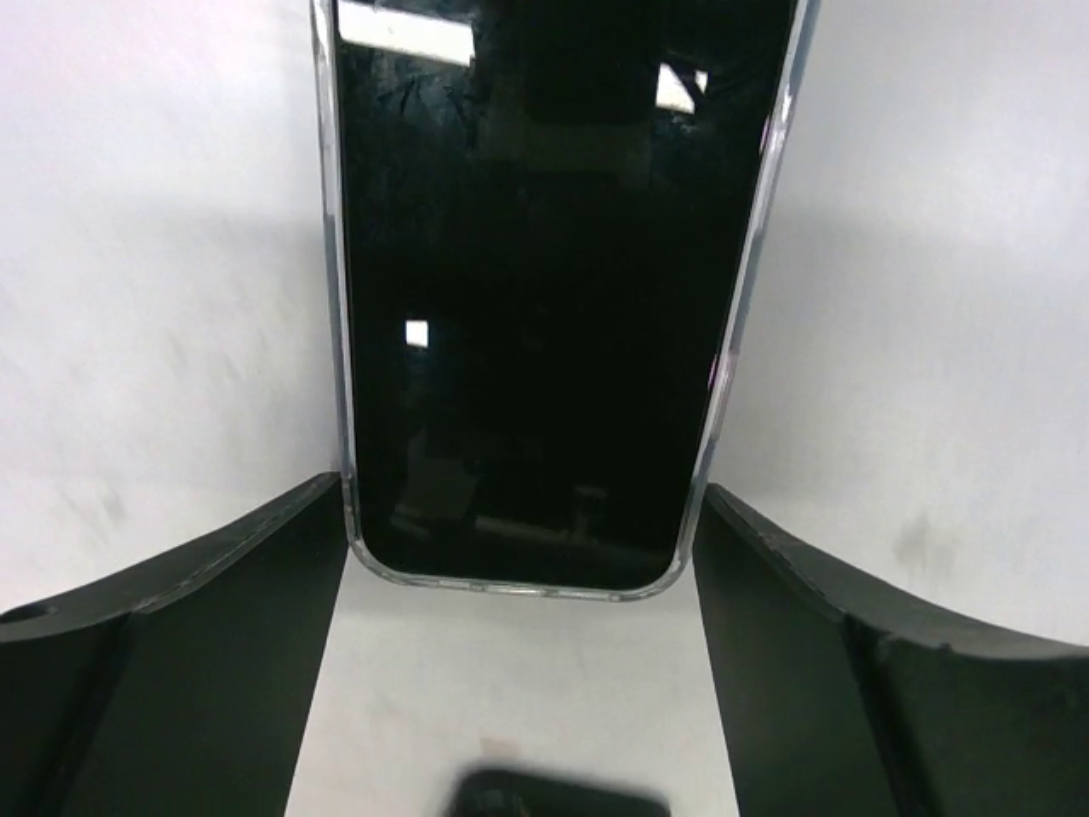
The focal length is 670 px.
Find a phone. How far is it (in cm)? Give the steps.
Pixel: (550, 169)
Edge pixels: (334, 300), (744, 300)
Size in pixels = 744 - 334 = 410 px
True size ≈ 7.3 cm
Distance from the camera = focal length * true size / size in pixels = 670 * 7.3 / 410 = 11.9 cm
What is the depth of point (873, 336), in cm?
13.4
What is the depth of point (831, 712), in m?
0.074
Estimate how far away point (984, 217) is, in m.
0.123
